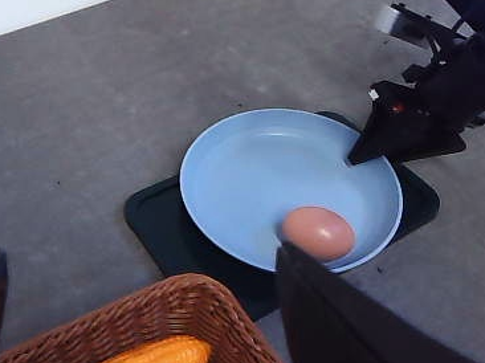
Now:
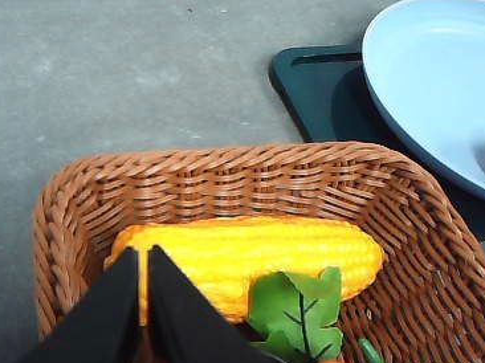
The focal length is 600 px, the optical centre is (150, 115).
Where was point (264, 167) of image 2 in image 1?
[116, 318]
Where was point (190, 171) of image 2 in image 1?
[66, 341]
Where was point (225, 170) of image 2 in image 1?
[90, 330]
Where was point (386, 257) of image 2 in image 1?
[213, 349]
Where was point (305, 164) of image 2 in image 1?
[143, 305]
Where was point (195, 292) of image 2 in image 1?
on the gripper
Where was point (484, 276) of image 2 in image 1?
[260, 351]
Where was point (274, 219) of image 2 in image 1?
[129, 355]
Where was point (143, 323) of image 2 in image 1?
on the gripper
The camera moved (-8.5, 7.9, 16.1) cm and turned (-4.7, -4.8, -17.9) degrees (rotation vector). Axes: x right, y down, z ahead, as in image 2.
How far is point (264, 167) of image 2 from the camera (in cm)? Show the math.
In image 1: (116, 318)
Lens distortion: small
With the camera's turn undone = (116, 318) rotated by (4.7, 4.8, 17.9) degrees = (114, 252)
Shift in x = 114 − 264 = -150 px
Pixels from centre = 114 − 150 = -36 px
Depth = (focal length × move right − pixels from centre × move ahead) / shift = (600 × (-8.5) − (-36) × 16.1) / (-150) = (-5100 − (-579.6)) / (-150) = -4520.4 / (-150) = 30.1 cm
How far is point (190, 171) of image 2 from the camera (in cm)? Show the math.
In image 1: (66, 341)
Lens distortion: small
With the camera's turn undone = (66, 341) rotated by (4.7, 4.8, 17.9) degrees = (62, 257)
Shift in x = 62 − 190 = -128 px
Pixels from centre = 62 − 150 = -88 px
Depth = (focal length × move right − pixels from centre × move ahead) / shift = (600 × (-8.5) − (-88) × 16.1) / (-128) = (-5100 − (-1416.8)) / (-128) = -3683.2 / (-128) = 28.8 cm
